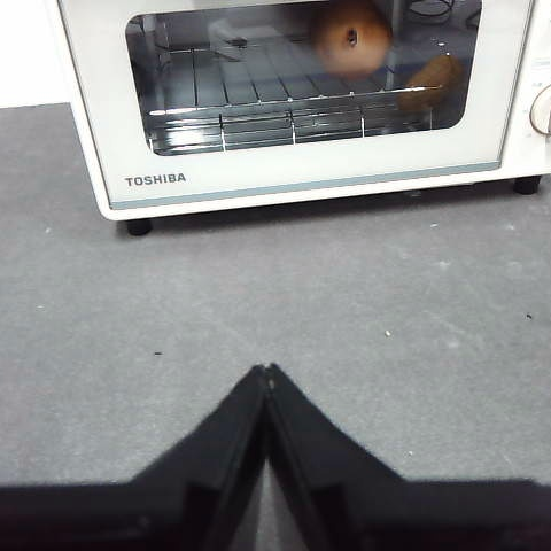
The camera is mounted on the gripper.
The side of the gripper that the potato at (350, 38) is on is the right.
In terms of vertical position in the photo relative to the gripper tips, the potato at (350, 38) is further up.
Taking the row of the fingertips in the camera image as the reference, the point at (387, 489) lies below it.
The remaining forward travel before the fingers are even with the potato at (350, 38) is 11 in.
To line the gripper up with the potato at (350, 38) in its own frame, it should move 2 in right and 4 in up.
